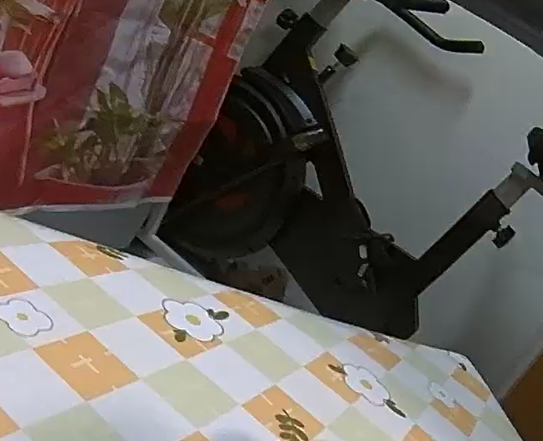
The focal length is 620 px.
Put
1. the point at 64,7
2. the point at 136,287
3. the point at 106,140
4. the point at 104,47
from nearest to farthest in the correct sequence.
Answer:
the point at 136,287 < the point at 64,7 < the point at 104,47 < the point at 106,140

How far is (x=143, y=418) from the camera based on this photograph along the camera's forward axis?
1.246 feet

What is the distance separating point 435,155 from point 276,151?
0.436m

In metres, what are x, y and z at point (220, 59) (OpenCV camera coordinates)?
(-0.098, -0.355, 1.344)

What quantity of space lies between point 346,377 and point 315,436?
11.3 centimetres

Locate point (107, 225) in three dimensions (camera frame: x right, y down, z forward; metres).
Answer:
(-0.365, 0.009, 1.362)

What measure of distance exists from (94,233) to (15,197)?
0.280 meters

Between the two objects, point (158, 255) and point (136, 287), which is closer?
point (136, 287)

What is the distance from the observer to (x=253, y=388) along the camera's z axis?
1.564 feet

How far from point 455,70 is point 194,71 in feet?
2.244

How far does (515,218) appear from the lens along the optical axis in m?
1.487

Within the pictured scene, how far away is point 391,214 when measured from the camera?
1636 mm

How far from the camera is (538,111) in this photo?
144.6 cm

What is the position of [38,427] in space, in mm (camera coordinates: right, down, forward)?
(-133, 118, 327)

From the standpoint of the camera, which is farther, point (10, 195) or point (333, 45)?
point (333, 45)

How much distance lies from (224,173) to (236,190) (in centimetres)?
5.2

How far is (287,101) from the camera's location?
1.442m

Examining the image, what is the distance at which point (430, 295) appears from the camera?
1.607 m

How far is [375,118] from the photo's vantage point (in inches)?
65.14

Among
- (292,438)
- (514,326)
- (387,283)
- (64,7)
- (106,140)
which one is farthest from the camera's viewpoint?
(514,326)

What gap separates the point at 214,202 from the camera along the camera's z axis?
61.46 inches

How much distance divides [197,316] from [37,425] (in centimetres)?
21.6
